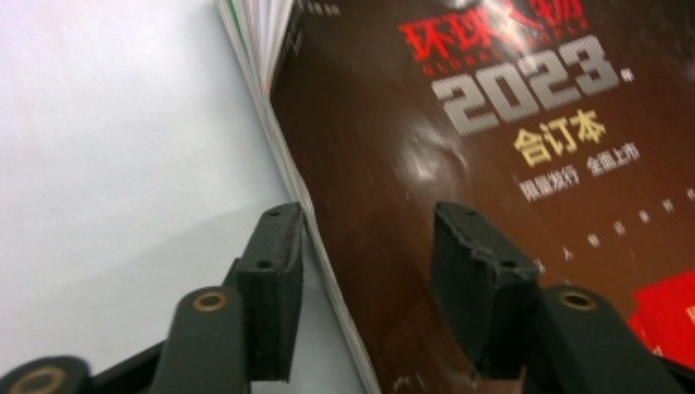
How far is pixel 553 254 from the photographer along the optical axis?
12.2cm

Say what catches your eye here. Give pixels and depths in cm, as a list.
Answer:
- magazine (501, 169): 13.2 cm

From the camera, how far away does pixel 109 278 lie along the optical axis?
0.337ft

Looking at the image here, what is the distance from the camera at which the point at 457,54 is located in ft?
0.493

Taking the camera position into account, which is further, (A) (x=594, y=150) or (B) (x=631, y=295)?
(A) (x=594, y=150)

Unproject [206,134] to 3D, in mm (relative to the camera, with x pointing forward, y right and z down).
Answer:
(125, -45, -20)

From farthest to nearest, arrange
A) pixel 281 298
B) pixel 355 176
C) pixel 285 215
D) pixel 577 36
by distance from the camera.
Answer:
pixel 577 36
pixel 355 176
pixel 285 215
pixel 281 298

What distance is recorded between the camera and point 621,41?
17.9 centimetres

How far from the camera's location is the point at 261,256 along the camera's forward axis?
7.3 cm

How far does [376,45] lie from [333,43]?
0.050 ft

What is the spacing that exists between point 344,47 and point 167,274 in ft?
0.297

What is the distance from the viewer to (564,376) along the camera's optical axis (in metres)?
0.055

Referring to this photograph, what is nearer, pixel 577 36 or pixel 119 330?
pixel 119 330

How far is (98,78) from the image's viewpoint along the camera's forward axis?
0.411ft

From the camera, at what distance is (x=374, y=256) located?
10.1cm

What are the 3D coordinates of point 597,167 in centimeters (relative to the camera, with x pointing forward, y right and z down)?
(14.8, 9.1, -1.1)

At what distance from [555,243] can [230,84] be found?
0.116 metres

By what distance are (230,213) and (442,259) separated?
0.207 feet
